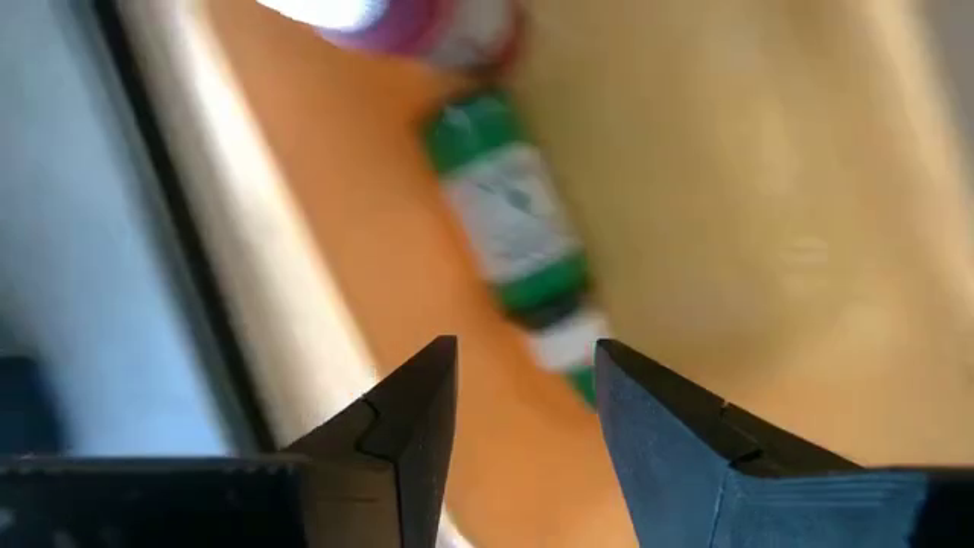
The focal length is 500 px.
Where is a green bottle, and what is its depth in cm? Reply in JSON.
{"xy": [489, 162], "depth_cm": 16.3}
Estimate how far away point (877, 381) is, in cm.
15.5
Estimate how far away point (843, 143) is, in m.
0.143
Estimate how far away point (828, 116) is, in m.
0.143
